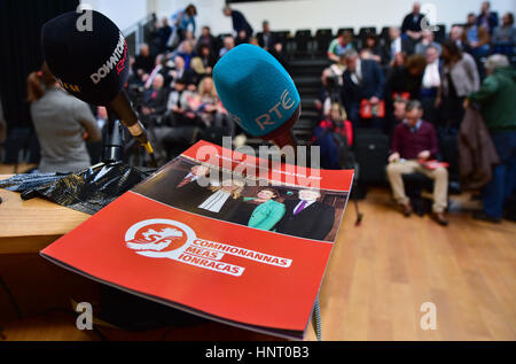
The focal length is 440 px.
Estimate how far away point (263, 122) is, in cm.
39.1
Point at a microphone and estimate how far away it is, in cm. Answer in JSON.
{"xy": [93, 64], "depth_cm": 37.9}
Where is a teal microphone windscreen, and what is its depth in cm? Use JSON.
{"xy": [256, 91], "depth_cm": 38.6}
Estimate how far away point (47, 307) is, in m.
0.486
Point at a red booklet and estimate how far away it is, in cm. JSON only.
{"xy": [217, 238], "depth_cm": 32.4}
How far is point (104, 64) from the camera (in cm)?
38.4
